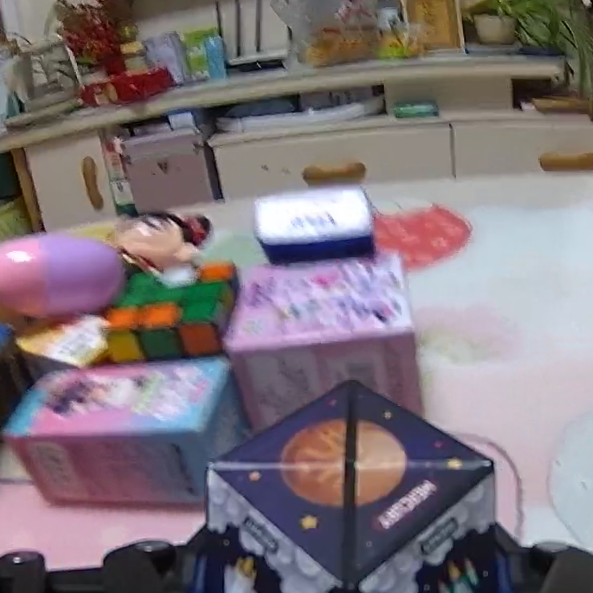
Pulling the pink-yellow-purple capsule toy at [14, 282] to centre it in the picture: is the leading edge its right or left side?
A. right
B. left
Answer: A
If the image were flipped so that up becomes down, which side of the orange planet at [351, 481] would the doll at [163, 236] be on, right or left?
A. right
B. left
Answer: B
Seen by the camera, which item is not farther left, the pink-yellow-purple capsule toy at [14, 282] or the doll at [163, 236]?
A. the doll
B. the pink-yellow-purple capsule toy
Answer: A
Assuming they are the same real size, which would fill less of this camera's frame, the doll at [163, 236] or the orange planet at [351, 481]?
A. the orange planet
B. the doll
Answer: B
